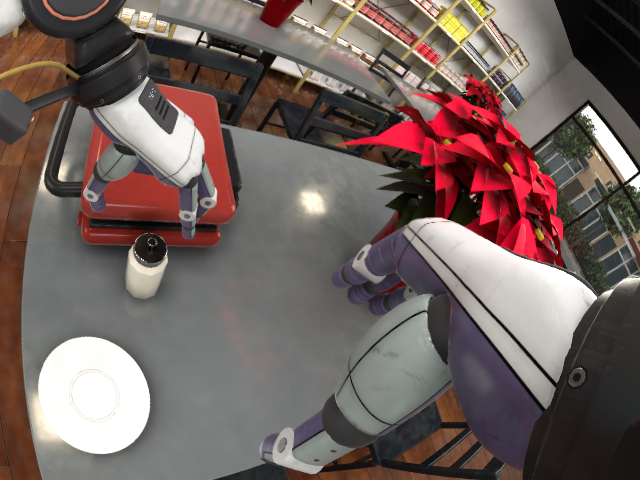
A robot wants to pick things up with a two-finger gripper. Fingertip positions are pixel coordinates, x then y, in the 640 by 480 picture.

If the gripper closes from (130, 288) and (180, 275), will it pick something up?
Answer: No

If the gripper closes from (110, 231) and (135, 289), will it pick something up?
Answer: No

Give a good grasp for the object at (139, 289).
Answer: [[124, 249], [171, 263]]

